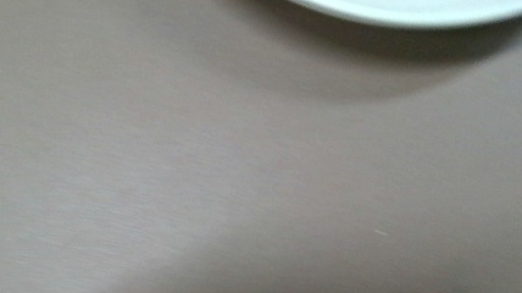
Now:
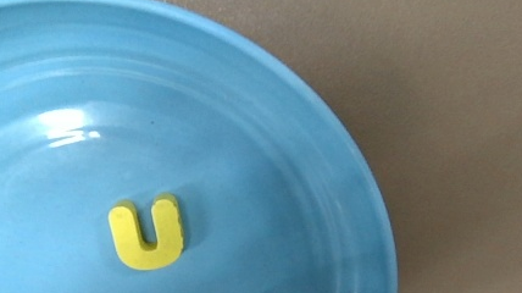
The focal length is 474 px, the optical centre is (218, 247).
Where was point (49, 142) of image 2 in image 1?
out of view
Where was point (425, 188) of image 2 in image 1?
out of view
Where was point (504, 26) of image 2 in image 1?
out of view
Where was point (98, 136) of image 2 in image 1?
out of view
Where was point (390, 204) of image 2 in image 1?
out of view
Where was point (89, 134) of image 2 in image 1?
out of view
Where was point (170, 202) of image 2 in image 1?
out of view
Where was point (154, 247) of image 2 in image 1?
out of view
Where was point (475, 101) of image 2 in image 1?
out of view
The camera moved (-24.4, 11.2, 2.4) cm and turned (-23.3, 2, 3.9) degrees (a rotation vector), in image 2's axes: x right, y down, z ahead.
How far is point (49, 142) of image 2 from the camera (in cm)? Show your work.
Match in image 1: out of view, so can't triangulate
Depth by eye ≈ 15.3 cm
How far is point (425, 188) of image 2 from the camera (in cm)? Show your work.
Match in image 1: out of view, so can't triangulate
Depth by eye ≈ 17.3 cm
